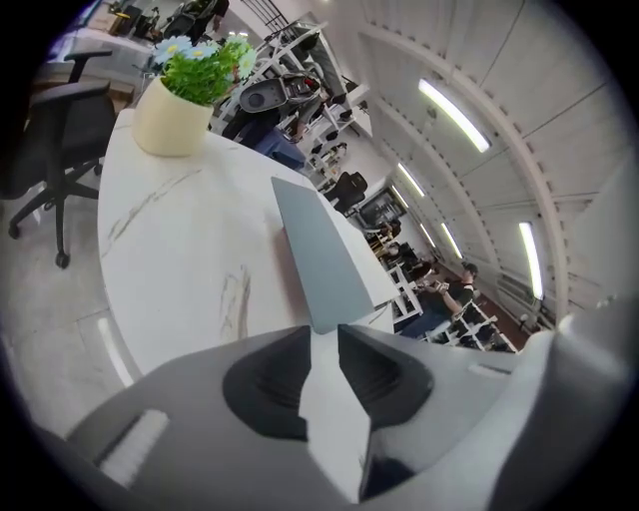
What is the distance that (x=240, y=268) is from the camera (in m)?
0.152

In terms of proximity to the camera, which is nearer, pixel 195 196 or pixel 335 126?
pixel 195 196

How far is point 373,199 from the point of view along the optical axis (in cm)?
467.2

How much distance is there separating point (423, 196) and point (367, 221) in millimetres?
1907

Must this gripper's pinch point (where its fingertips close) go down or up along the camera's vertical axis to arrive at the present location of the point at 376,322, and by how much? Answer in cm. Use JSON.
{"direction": "down", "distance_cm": 13.6}

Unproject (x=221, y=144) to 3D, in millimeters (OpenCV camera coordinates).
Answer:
(-214, -231, 240)

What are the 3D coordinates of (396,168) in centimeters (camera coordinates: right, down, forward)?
(242.8, -278.5, 422.1)

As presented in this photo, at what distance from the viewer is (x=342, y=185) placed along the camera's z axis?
2094 mm

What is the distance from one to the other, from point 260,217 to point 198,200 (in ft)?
0.325

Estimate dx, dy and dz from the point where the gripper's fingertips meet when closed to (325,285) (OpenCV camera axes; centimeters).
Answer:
(-0.5, -2.4, 2.5)

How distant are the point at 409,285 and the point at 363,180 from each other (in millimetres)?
1669

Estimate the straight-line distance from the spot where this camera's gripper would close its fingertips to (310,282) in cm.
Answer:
3.8

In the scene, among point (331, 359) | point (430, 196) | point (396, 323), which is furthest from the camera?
point (430, 196)

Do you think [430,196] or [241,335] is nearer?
[241,335]

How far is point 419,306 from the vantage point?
72.52 inches

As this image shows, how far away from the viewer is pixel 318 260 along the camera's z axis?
14.9 cm

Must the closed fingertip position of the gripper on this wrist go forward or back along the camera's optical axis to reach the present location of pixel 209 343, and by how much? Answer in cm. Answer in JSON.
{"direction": "back", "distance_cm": 2.2}

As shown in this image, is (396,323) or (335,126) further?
(335,126)

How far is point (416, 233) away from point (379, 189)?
1887 mm

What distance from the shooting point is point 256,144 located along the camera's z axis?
1424 mm

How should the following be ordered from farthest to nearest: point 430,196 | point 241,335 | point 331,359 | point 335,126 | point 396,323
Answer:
1. point 430,196
2. point 335,126
3. point 396,323
4. point 331,359
5. point 241,335

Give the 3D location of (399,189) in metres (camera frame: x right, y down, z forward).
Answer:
(2.493, -2.073, 4.308)

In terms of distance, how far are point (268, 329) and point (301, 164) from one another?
2.329 metres

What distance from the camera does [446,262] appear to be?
4072 millimetres

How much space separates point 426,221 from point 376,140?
3.200 metres

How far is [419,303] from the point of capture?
193.2 centimetres

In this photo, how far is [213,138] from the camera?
0.742ft
